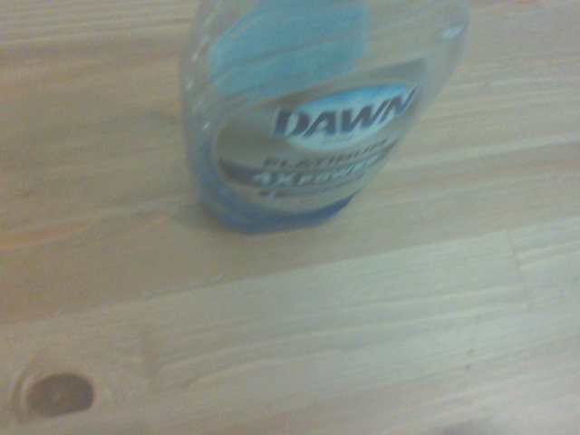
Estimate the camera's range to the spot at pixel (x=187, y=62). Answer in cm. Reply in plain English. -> Measured from the camera, the spot at pixel (x=187, y=62) is 31.6 cm away.
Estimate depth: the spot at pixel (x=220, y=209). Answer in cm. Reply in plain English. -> The distance between the lens and the spot at pixel (x=220, y=209) is 28.4 cm.
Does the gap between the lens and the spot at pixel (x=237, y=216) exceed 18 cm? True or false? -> True
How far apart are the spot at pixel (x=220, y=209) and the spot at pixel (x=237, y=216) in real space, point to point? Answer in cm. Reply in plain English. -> Measured in 3D, the distance from the spot at pixel (x=220, y=209) to the spot at pixel (x=237, y=216) is 1.0 cm.
